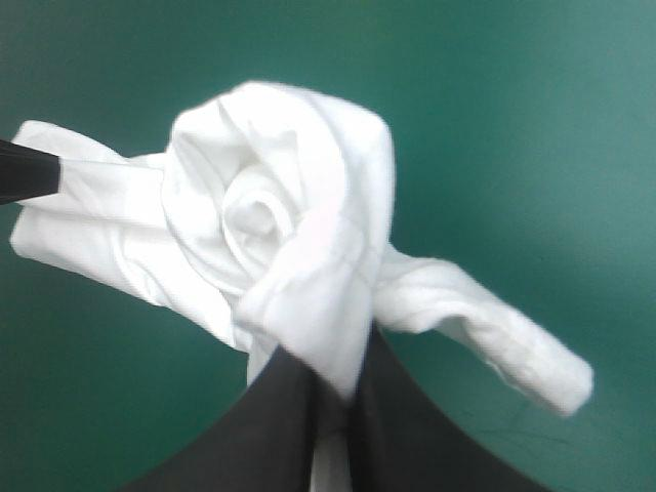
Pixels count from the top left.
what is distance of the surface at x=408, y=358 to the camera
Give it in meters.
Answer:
0.300 meters
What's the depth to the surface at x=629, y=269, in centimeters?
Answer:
24.9 centimeters
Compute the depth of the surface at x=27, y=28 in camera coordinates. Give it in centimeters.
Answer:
49.8 centimeters
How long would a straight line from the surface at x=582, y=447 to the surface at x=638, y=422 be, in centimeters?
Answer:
2.8 centimeters
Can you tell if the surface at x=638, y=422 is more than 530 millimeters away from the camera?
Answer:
no
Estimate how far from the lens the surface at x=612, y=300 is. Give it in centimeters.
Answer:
25.1 centimeters
